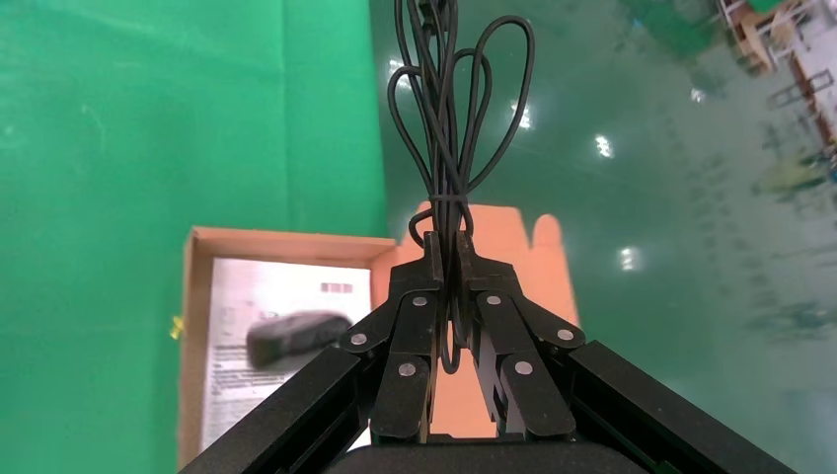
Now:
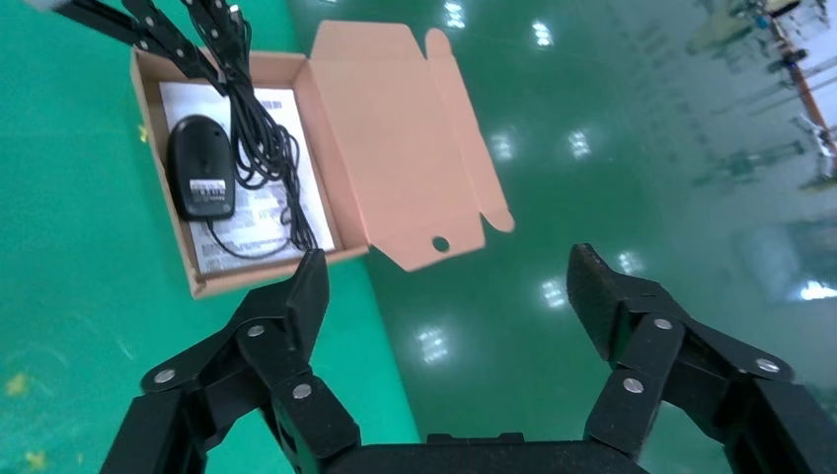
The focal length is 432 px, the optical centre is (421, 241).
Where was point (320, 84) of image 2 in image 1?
hidden
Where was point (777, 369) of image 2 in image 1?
on the gripper
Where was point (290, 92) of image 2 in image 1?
[367, 272]
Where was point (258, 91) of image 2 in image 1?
[329, 270]
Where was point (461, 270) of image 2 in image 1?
out of view
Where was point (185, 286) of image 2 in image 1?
out of view
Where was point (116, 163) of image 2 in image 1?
[131, 366]
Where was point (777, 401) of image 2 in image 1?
on the gripper
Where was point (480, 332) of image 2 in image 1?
out of view
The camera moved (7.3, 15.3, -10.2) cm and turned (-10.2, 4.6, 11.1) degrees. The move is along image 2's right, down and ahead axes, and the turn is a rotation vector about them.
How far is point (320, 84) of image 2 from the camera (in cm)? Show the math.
Same point in image 1: hidden, so can't triangulate
Depth ≈ 50.2 cm
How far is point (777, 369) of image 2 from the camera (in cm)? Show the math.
Same point in image 1: it moves with the camera, so can't triangulate
Depth ≈ 9.2 cm
